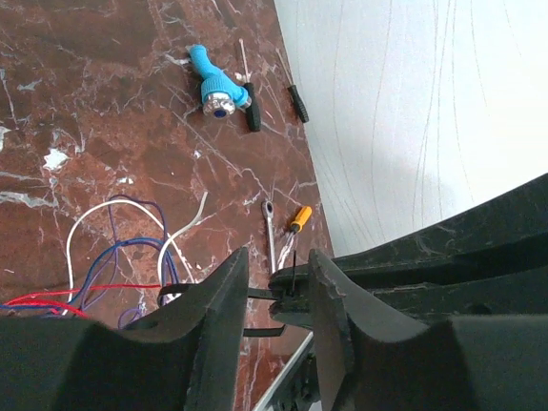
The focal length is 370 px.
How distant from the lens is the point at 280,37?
715 mm

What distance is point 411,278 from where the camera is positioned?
0.144 metres

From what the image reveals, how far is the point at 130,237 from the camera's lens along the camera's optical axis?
333 millimetres

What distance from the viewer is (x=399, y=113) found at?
0.716 m

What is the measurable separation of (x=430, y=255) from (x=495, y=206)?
0.030 m

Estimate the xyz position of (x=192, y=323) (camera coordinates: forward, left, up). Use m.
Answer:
(0.074, 0.016, -0.024)

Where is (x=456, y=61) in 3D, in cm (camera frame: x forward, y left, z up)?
(65.6, -32.5, 25.7)

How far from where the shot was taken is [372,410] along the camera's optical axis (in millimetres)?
61

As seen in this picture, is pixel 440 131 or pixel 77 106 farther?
pixel 440 131

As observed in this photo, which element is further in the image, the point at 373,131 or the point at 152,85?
the point at 373,131

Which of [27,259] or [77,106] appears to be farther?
[77,106]

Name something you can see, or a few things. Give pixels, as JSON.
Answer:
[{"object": "black zip tie", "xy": [258, 294]}]

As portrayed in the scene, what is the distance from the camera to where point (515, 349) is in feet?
0.105

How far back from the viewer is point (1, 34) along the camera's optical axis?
26.6 centimetres

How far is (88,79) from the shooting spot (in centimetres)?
32.3

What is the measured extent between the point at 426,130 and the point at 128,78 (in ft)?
1.797

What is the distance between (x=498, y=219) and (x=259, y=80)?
52.2 centimetres

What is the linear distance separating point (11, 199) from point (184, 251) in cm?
16.8
